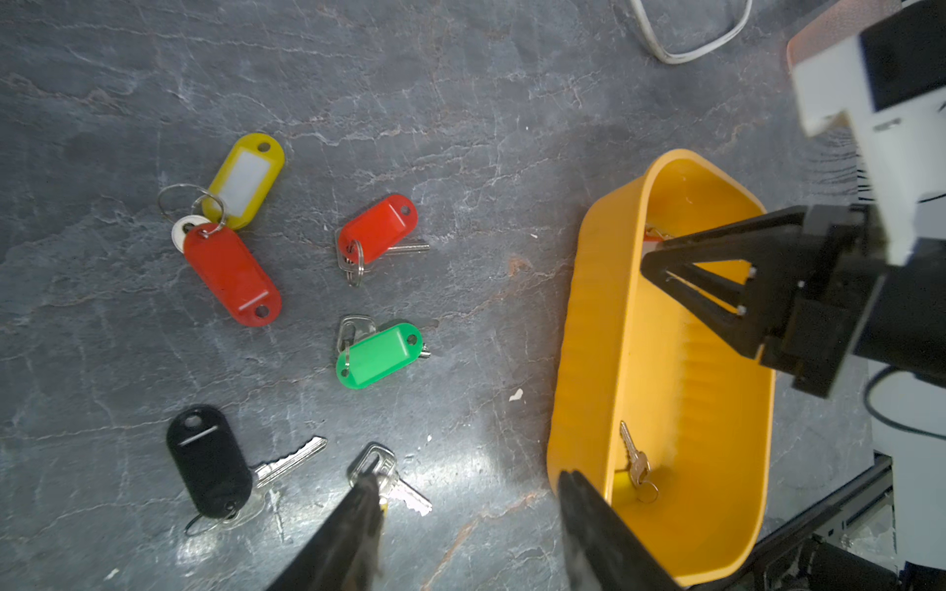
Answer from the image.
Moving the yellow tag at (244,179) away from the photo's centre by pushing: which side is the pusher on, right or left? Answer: Right.
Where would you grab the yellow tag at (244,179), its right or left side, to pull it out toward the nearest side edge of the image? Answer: Left.
